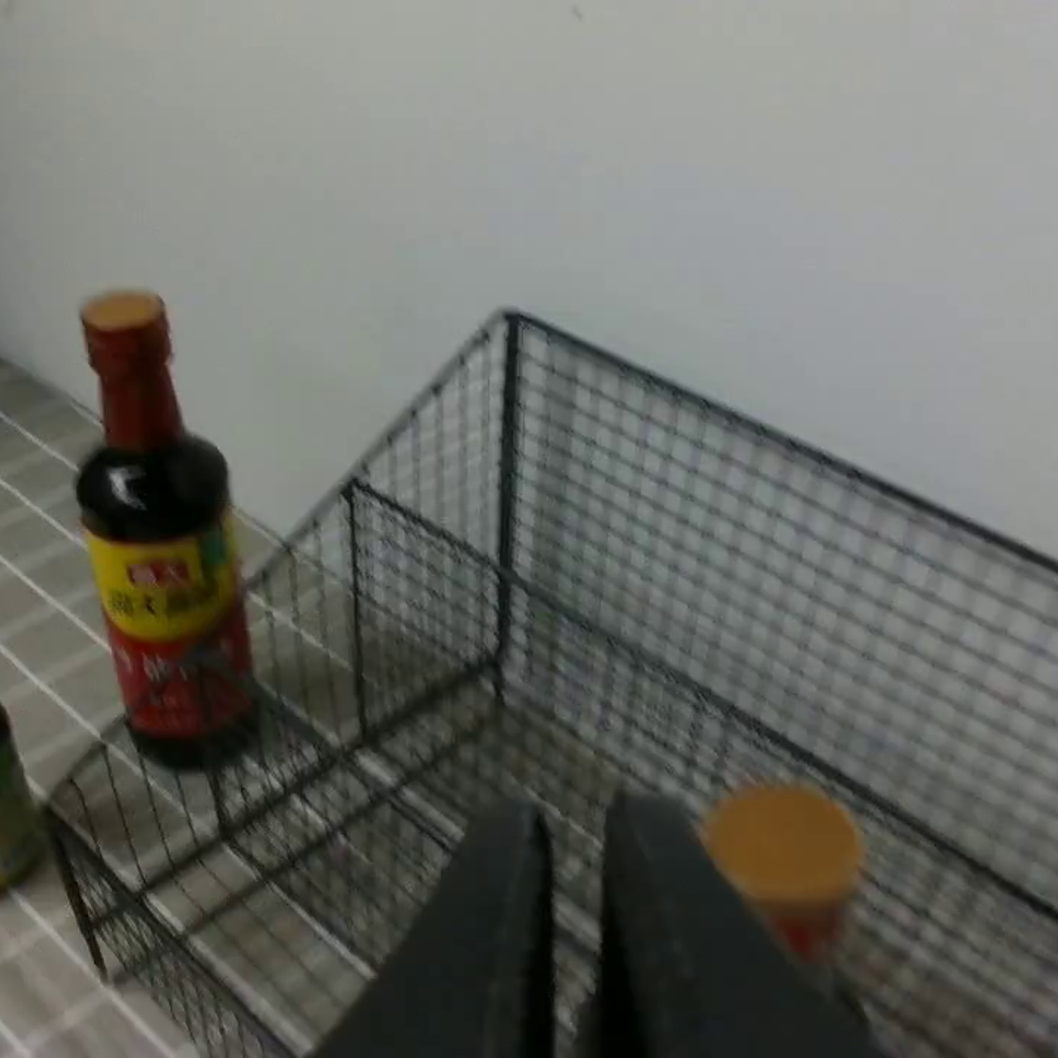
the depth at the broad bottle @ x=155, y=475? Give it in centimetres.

Looks like 51.9 centimetres.

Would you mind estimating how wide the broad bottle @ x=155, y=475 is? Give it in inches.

The broad bottle @ x=155, y=475: about 2.2 inches.

